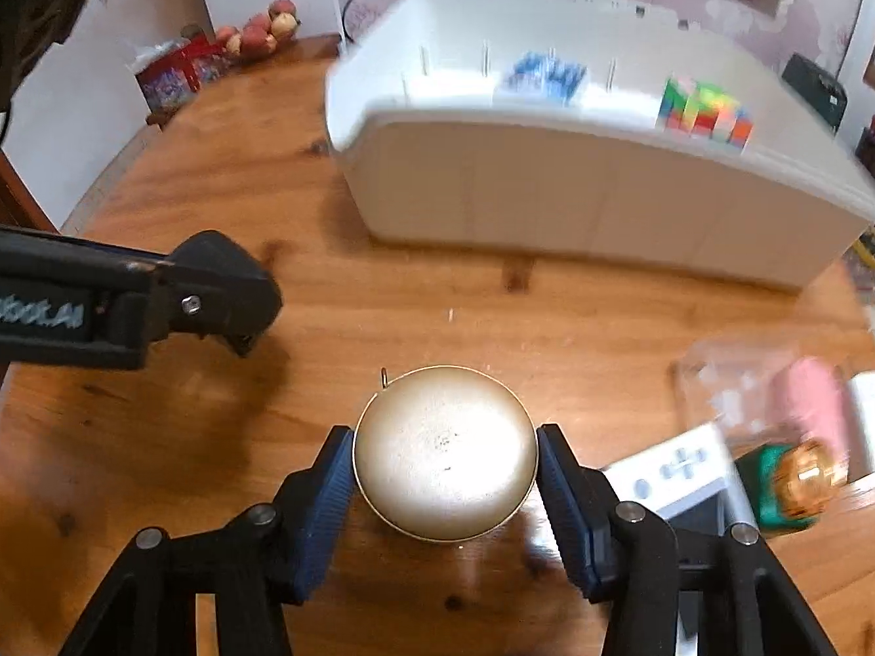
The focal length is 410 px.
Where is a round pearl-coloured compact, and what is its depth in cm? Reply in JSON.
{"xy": [446, 453], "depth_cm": 10.0}
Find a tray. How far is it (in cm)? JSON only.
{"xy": [572, 193], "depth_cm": 15.8}
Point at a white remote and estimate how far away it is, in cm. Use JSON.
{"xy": [670, 472], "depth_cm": 11.8}
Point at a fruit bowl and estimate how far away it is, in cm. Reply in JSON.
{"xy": [261, 30], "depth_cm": 76.6}
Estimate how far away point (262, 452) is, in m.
0.15
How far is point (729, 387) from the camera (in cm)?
15.6
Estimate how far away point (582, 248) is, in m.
0.19
